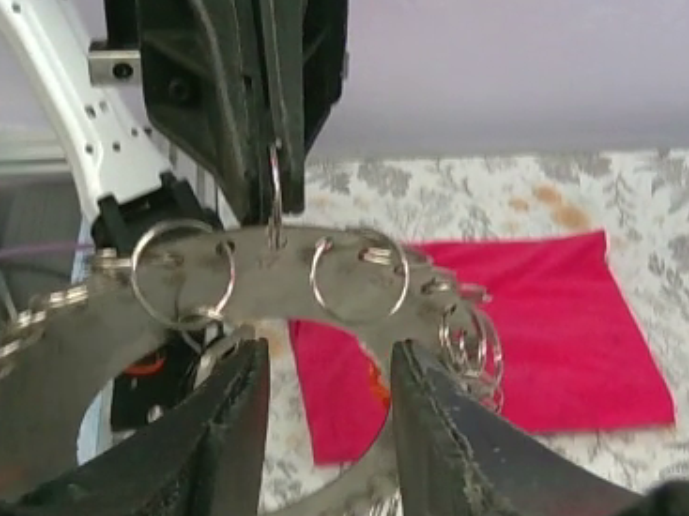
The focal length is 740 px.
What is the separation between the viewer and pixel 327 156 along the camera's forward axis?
82.4 centimetres

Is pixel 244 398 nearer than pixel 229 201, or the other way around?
pixel 244 398

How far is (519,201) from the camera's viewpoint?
772 millimetres

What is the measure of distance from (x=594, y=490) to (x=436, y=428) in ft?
0.086

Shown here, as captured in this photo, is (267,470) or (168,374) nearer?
(267,470)

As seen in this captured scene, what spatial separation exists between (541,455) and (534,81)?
32.25 inches

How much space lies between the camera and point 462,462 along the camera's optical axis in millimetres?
86

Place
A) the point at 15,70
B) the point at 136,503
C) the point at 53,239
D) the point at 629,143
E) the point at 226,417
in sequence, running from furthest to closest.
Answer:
the point at 629,143 → the point at 15,70 → the point at 53,239 → the point at 226,417 → the point at 136,503

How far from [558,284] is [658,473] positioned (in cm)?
18.4

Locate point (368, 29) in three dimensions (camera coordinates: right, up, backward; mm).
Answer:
(26, 243, -781)

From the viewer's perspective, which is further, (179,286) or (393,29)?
(393,29)

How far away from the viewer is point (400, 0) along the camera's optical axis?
2.503 feet

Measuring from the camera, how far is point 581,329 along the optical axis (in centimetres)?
62.3

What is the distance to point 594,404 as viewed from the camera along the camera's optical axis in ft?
1.868

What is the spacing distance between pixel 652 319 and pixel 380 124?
377 mm

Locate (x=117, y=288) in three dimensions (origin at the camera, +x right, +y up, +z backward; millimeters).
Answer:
(-49, -7, -159)

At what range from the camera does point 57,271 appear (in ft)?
2.186

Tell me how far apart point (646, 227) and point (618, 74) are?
21.3 cm

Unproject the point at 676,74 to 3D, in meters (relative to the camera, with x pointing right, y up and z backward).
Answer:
(0.392, 0.217, -0.868)

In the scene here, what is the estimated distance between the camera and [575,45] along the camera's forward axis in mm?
827

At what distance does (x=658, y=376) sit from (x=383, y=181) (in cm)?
33.6

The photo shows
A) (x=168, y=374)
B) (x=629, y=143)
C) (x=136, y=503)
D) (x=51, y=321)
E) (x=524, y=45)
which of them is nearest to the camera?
(x=136, y=503)

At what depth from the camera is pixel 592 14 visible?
31.55 inches
